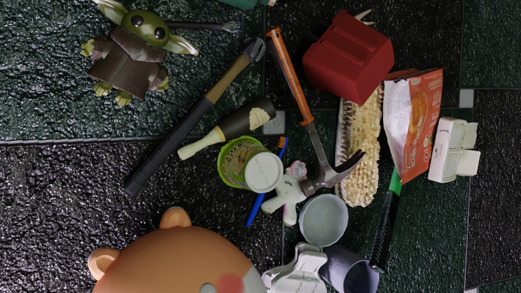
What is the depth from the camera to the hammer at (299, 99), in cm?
87.5
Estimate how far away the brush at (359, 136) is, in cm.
98.0
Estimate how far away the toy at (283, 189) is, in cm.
92.7
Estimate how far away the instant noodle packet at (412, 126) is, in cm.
99.9
